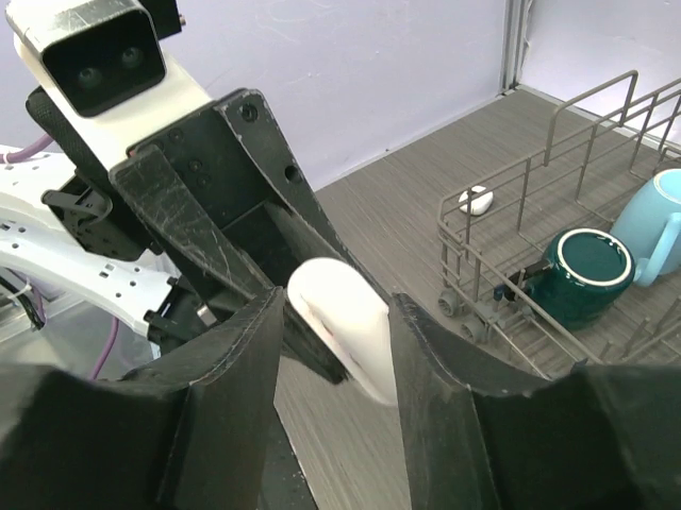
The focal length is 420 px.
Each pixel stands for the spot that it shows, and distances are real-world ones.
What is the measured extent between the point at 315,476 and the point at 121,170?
1.298 ft

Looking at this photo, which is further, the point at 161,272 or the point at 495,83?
the point at 495,83

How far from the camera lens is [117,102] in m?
0.175

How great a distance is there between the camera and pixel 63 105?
17.0 centimetres

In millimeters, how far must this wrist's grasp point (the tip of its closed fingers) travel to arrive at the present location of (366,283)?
19

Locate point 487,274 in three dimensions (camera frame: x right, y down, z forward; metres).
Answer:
(0.196, 0.027, 0.560)

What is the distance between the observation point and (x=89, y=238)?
0.963ft

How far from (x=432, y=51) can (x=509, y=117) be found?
19.1cm

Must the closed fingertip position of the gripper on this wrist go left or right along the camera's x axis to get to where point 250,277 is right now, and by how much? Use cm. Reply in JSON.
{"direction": "left", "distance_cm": 3.4}

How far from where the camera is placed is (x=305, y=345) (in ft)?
0.531

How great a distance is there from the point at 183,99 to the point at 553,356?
0.465 meters

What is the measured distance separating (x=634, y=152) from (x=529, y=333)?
339 millimetres

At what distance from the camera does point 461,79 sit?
2.787 ft

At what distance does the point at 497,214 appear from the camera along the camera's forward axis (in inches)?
24.88

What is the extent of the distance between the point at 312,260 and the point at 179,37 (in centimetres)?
56.7

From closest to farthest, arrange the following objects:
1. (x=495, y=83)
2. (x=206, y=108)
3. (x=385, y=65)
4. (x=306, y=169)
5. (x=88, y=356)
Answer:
(x=206, y=108)
(x=88, y=356)
(x=385, y=65)
(x=306, y=169)
(x=495, y=83)

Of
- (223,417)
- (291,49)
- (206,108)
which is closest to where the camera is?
(223,417)

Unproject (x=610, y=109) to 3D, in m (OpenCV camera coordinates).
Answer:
(0.482, -0.260, 0.741)

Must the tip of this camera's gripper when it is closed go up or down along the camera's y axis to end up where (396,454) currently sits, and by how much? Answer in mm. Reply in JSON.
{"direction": "down", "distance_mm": 195}

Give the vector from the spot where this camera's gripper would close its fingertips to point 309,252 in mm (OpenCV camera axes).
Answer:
(-12, -19, 40)

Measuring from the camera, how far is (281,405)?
504 millimetres

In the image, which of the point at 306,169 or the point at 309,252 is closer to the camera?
the point at 309,252

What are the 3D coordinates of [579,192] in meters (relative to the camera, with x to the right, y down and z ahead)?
(0.360, -0.094, 0.627)

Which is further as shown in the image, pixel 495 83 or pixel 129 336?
pixel 495 83

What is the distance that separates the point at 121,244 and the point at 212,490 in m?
0.254

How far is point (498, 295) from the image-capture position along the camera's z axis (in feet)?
1.376

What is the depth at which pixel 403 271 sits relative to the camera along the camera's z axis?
1.966ft
